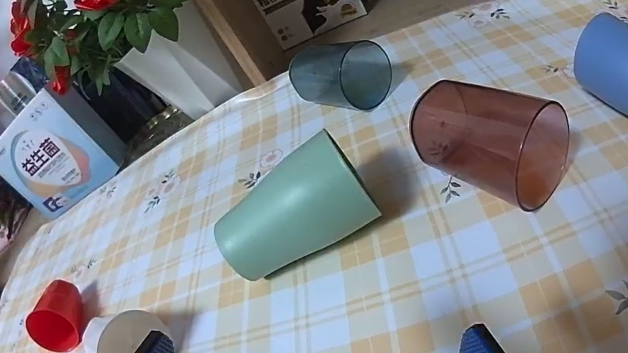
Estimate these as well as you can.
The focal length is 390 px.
Q1. From the camera's view, to reach the green cup located at (311, 202), which way must the beige cup located at (112, 338) travel horizontally?
A1. right

Q2. Up or down in the image: which way must the blue cup located at (621, 66) move to reach the beige cup located at (112, 338)?
A2. down

Q3. quick one: in the image, would the blue cup located at (621, 66) go down or up to get to the red cup located at (53, 324)?
A3. down

Q4. To bring the red cup located at (53, 324) to the blue cup located at (621, 66), should the robot move it toward the left or the right side of the image?
A4. right

Q5. Would the gripper, opening to 30 mm, be too small for the green cup located at (311, 202)? (yes/no)
A5. yes

